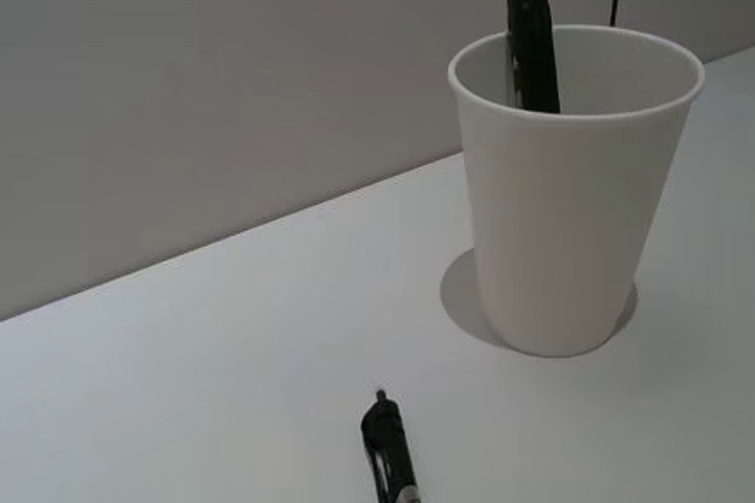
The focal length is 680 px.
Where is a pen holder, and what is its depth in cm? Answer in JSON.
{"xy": [573, 192], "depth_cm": 23.1}
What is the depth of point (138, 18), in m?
0.296
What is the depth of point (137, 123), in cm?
31.9
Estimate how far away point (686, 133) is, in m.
0.458
